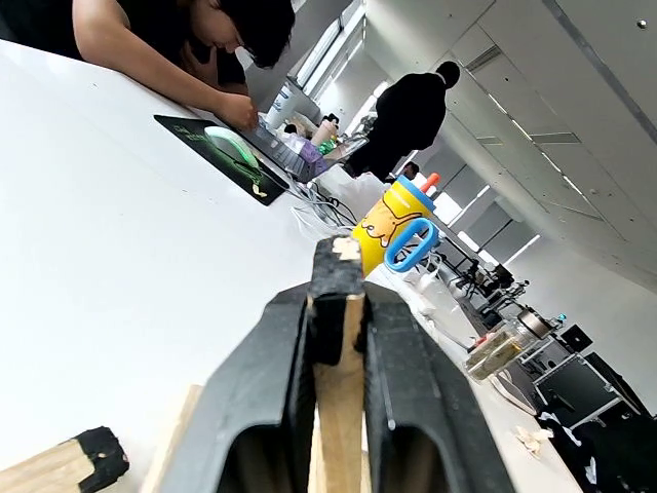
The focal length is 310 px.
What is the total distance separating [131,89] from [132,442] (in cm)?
64.6

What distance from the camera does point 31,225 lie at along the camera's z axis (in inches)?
8.73

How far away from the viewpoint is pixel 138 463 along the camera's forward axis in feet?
0.521

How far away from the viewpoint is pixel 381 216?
0.531 m

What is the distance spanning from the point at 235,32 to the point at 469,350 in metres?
1.024

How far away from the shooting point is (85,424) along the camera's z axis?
157mm

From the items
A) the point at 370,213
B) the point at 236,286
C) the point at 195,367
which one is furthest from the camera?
the point at 370,213

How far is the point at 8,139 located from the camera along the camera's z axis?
265mm

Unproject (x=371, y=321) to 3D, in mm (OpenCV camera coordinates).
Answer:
(8, 13, 73)

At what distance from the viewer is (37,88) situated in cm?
35.7

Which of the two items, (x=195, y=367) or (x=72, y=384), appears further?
(x=195, y=367)

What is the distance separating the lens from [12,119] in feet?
0.942

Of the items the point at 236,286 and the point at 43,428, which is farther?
the point at 236,286

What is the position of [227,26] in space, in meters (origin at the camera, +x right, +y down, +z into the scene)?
(-0.274, -0.614, 0.790)

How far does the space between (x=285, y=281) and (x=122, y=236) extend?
0.197m

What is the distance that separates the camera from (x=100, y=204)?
288 millimetres

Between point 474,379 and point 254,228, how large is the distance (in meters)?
0.556

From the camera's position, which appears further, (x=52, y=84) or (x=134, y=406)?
(x=52, y=84)

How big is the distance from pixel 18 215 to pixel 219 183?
12.71 inches

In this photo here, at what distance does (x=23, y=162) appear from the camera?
0.851 feet

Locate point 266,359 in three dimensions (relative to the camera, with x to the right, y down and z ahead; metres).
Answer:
(-0.014, 0.018, 0.062)

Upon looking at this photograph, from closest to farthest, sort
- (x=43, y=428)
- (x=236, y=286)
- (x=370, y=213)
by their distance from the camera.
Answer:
(x=43, y=428) < (x=236, y=286) < (x=370, y=213)

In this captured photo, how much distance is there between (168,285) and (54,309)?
0.282 ft
